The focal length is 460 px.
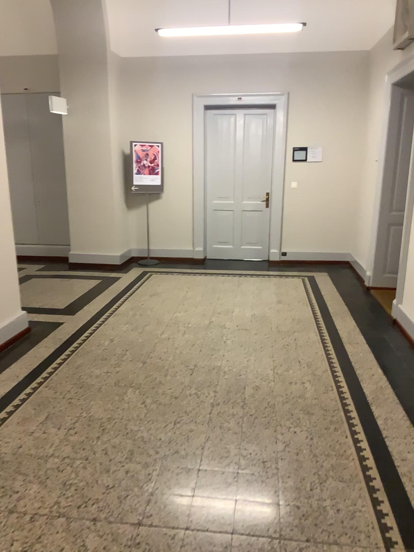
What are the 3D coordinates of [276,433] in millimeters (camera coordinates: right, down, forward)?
(403, 943, 2635)

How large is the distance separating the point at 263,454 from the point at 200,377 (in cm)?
97

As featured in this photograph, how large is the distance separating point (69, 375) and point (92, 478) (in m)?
1.21

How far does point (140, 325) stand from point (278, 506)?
2503mm

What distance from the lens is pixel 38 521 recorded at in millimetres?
1983

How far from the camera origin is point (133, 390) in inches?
123

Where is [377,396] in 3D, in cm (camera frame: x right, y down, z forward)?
(113, 84, 303)

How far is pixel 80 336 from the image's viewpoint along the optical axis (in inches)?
160

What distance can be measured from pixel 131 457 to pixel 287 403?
1.08m

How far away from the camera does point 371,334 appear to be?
4.12m

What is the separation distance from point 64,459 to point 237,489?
919 millimetres

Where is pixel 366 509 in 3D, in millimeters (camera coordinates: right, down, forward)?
(725, 1080, 2066)

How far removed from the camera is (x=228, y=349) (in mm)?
3812

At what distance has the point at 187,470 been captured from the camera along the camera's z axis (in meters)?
2.32

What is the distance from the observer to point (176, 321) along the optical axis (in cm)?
445

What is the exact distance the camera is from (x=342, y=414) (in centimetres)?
283

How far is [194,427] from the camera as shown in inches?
106

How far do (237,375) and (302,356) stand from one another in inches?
25.4
